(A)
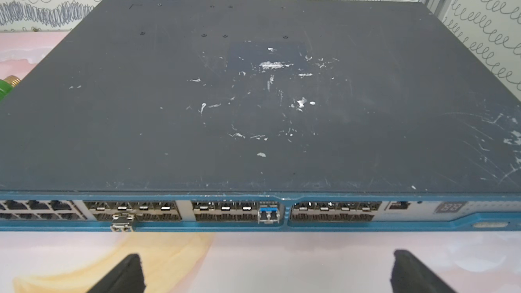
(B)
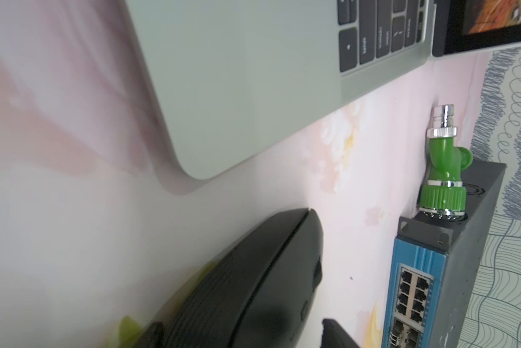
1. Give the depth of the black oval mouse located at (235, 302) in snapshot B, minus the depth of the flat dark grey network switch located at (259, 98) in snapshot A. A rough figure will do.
-6 in
